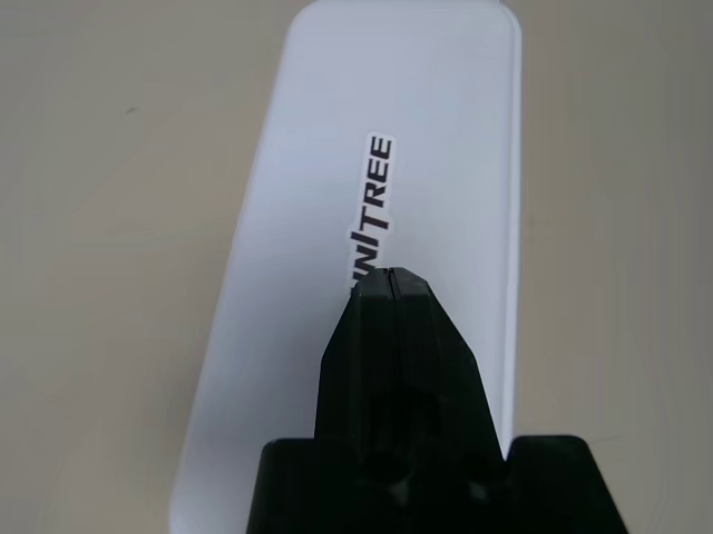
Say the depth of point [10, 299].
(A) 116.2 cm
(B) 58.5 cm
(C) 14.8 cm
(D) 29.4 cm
C
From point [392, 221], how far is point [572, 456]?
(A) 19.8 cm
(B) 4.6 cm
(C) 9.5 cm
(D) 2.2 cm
C
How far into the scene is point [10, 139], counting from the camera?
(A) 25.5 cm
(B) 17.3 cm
B
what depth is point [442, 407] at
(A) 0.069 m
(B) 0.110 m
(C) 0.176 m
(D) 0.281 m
A
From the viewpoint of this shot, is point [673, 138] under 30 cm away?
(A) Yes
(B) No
A
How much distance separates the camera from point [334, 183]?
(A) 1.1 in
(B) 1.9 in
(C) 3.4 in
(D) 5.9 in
D
